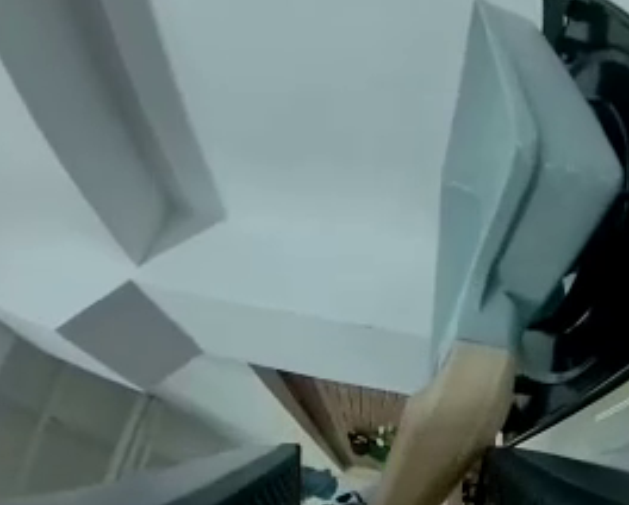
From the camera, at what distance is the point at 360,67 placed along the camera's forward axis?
0.450 meters

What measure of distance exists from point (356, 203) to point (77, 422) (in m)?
3.040

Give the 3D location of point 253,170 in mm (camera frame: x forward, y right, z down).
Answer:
(653, -111, -148)

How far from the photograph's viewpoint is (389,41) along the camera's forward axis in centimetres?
41.2

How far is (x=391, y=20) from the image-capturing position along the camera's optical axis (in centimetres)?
39.0

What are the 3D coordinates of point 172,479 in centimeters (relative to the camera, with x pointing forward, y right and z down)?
(6.9, -3.2, 4.8)

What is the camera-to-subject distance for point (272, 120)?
55.6 cm

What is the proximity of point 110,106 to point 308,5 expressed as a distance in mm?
410

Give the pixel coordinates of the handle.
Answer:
(406,472)

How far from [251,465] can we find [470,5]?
0.467 m

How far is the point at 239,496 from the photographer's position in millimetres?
68

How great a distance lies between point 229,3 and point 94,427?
3.285 metres

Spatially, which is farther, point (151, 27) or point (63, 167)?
point (63, 167)

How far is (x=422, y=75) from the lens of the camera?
43.1 centimetres

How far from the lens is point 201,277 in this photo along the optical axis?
0.690 meters

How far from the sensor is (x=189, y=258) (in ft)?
2.362

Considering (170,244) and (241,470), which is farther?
(170,244)
